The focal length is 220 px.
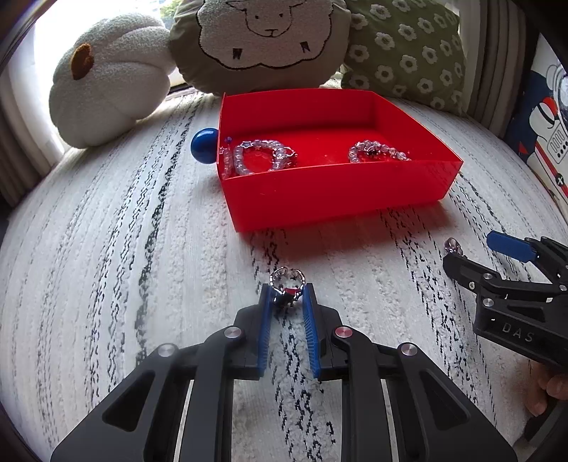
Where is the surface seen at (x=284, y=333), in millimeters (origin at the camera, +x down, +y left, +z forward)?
(57, -1, 118)

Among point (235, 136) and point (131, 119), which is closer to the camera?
point (235, 136)

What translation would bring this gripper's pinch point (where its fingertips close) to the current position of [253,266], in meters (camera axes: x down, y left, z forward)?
(-0.014, 0.020, 0.016)

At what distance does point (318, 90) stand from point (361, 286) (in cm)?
24.1

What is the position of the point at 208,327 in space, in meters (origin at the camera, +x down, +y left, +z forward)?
(0.056, 0.046, 0.120)

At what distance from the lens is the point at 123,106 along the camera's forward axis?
0.894ft

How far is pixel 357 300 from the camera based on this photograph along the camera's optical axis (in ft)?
0.421

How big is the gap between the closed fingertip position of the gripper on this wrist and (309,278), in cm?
2.0

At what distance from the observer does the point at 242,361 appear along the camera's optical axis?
0.068 metres

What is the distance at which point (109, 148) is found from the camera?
0.300 metres

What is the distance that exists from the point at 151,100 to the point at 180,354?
1.489 ft

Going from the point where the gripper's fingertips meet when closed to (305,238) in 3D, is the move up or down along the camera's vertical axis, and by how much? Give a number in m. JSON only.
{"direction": "up", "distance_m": 0.033}

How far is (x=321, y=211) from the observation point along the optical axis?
0.155 metres

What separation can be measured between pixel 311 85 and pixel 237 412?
49.1cm

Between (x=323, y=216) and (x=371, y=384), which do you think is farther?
(x=323, y=216)

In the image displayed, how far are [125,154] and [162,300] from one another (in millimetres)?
283

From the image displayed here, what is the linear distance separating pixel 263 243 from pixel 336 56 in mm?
421

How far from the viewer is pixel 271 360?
109 mm

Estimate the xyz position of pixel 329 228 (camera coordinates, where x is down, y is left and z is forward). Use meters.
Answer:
(-0.006, -0.035, 0.163)

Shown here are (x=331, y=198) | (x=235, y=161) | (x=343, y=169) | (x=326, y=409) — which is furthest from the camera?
(x=235, y=161)

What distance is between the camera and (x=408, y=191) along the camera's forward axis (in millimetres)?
155

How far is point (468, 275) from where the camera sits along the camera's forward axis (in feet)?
0.341

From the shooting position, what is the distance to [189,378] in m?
0.065

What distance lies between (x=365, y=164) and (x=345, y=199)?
0.102 ft

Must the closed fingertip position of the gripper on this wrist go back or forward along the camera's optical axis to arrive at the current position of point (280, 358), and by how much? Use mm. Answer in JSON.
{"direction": "back", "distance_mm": 22}

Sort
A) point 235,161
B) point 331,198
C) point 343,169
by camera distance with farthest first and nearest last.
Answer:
1. point 235,161
2. point 331,198
3. point 343,169

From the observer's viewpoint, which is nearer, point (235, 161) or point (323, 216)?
point (323, 216)
